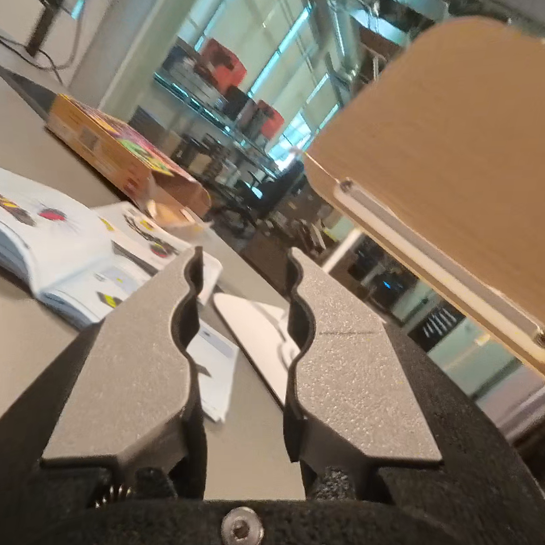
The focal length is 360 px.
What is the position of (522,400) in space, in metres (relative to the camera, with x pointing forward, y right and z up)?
(3.579, 2.355, -1.236)

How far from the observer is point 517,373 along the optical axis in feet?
11.643

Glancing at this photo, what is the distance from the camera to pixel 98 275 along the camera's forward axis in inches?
9.52

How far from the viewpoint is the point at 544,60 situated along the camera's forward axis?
1.139 ft

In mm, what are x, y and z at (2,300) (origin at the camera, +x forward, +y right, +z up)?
(179, -145, -15)

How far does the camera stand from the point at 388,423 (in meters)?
0.070

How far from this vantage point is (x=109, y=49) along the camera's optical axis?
118.71 inches

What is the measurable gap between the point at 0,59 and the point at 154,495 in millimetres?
717

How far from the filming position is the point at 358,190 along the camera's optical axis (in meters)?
0.325

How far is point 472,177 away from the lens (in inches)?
12.98

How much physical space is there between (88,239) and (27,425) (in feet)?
0.713

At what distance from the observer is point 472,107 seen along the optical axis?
350 mm

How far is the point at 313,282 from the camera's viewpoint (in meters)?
0.112

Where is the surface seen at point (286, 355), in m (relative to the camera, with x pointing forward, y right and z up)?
(0.355, 0.012, -0.084)
